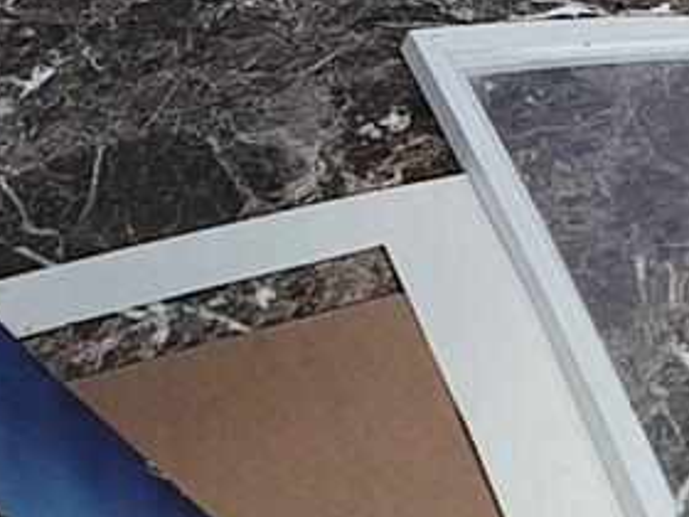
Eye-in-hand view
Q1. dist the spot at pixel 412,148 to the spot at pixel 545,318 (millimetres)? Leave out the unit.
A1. 95

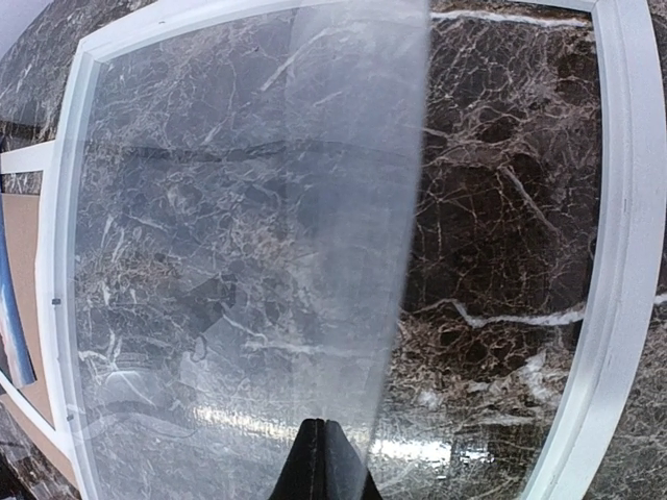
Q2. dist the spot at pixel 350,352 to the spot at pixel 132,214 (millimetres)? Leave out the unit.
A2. 144

